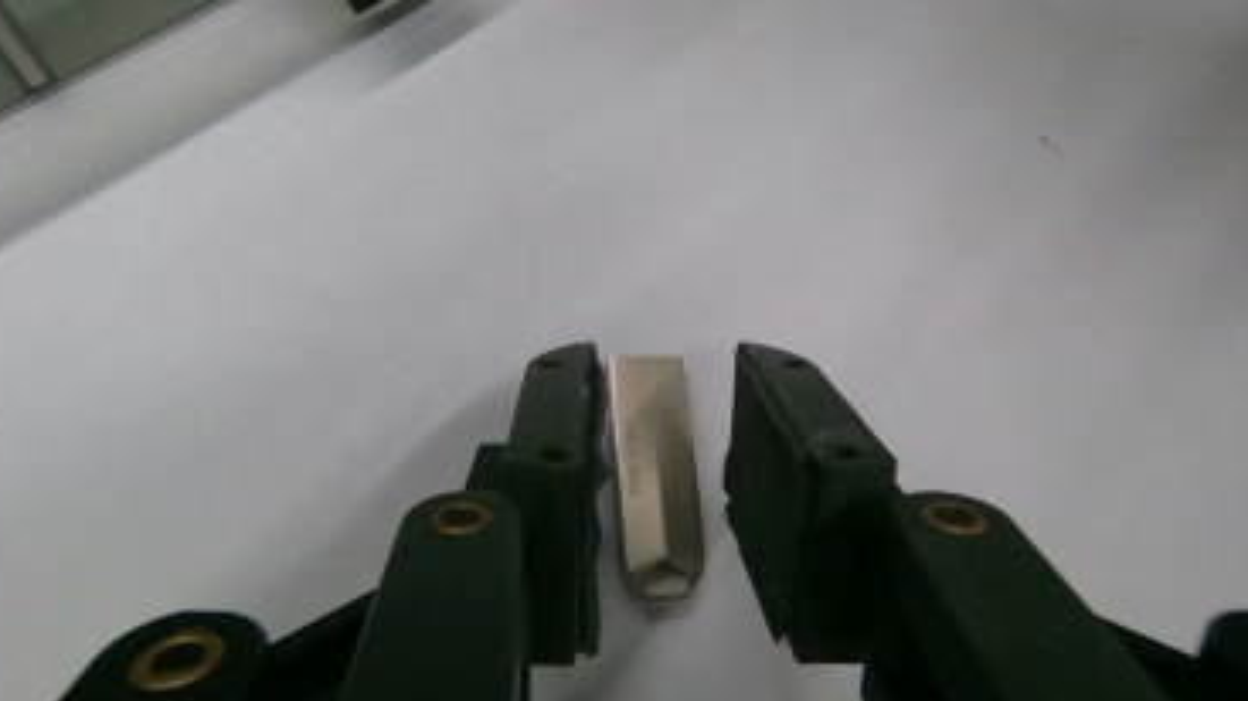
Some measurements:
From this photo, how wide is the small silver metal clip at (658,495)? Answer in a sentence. The real-world width of the small silver metal clip at (658,495) is close to 0.011 m.
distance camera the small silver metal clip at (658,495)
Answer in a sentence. The distance from the camera to the small silver metal clip at (658,495) is 0.108 m.
